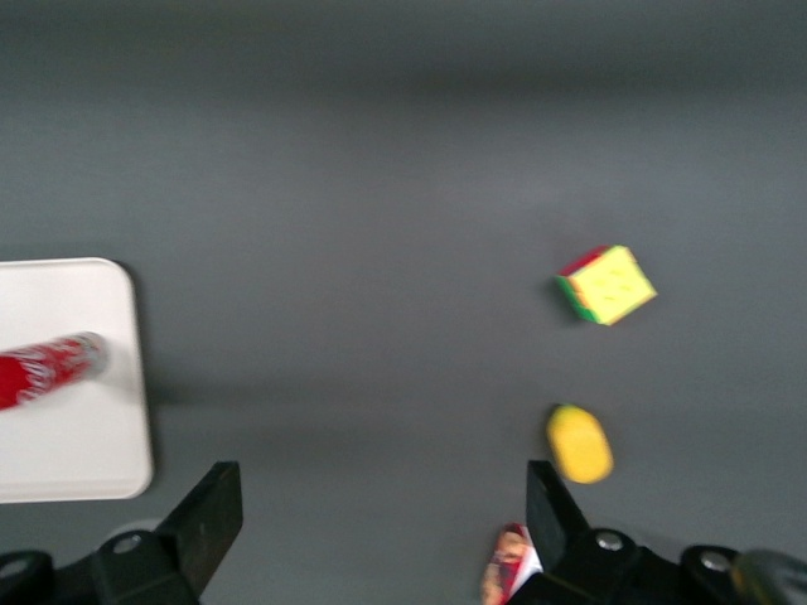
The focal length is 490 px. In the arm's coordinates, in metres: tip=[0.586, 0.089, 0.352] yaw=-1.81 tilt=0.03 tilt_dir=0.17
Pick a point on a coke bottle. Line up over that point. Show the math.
Coke bottle: at (48, 369)
Spot straight below the gripper: (406, 319)
Offset right in the image ~ -0.323 m
Offset up in the image ~ -0.027 m
Image right, in the arm's axes = (cos(yaw), sin(yaw)) = (cos(-1.81), sin(-1.81)) = (-0.237, -0.972)
Image up, in the arm's axes = (-sin(yaw), cos(yaw)) = (0.972, -0.237)
Move = offset right * image right + offset up * image up = -0.323 * (-0.237, -0.972) + (-0.027) * (0.972, -0.237) = (0.050, 0.320) m
New position = tip + move = (0.586, 0.089) + (0.050, 0.320) = (0.636, 0.409) m
Length of the move = sqrt(0.050**2 + 0.320**2) = 0.324 m
Lined up before moving (within 0.02 m)? 0.324 >= 0.02, so no
